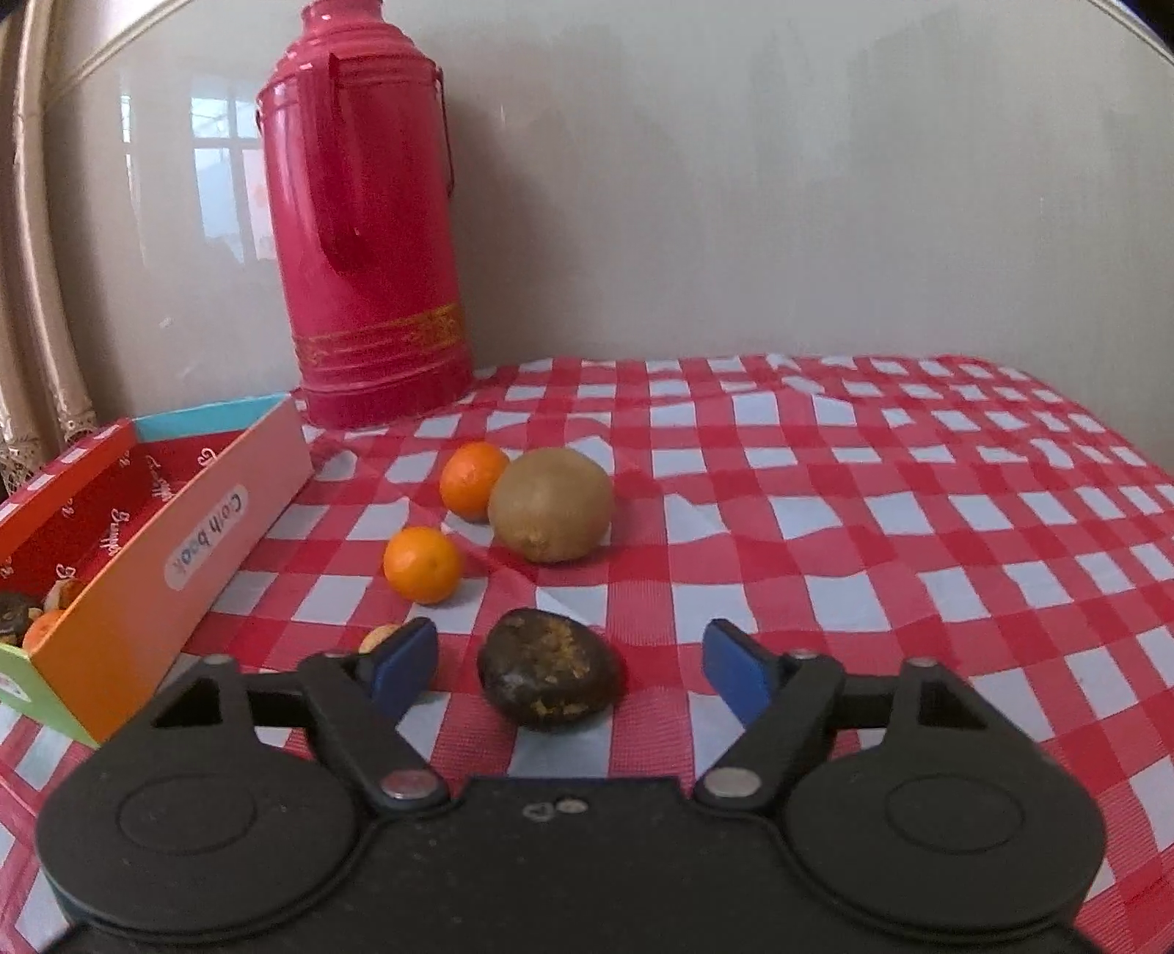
Wider than 90 millimetres? I mean the dark mottled fruit at <551, 679>. Reply YES or NO.
NO
open gripper how much for the brown kiwi at <551, 505> (mm)? Roughly is fine. Spell it out.
fifty-four millimetres
Find the distance between the brown kiwi at <551, 505> and the dark mottled fruit at <551, 679>. I need it in mm. Roughly is fine. Spell it out.
eighty-four millimetres
The box at <147, 580> and the dark mottled fruit at <551, 679>: which is further from the camera?
the box
Quick one: the brown kiwi at <551, 505> or the tall pink thermos at <367, 221>, which is farther out from the camera?
the tall pink thermos
